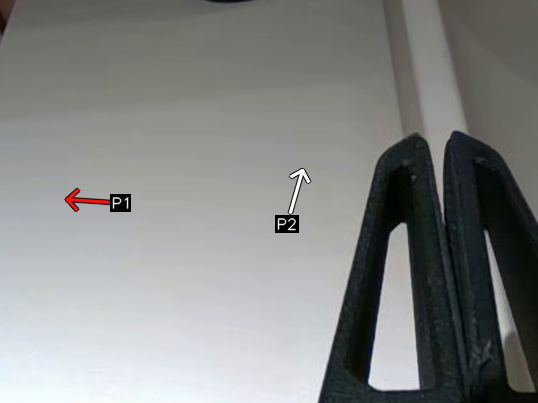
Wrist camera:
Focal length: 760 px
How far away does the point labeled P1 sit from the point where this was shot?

Roughly 0.370 metres

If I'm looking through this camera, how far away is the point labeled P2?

Roughly 0.355 metres

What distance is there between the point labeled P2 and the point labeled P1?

Roughly 0.112 metres

